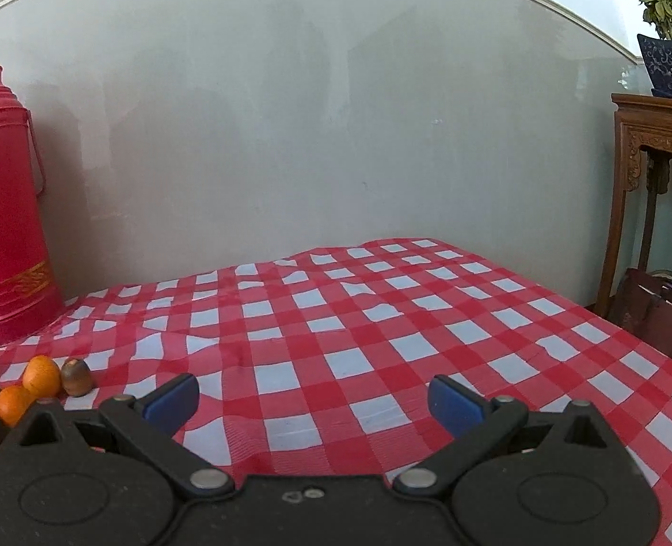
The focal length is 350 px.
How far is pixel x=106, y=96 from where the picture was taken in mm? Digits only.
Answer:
372
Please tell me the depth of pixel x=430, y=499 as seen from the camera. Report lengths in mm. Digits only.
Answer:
51
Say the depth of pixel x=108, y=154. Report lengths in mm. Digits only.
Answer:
398
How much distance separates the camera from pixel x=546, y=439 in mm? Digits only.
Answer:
64
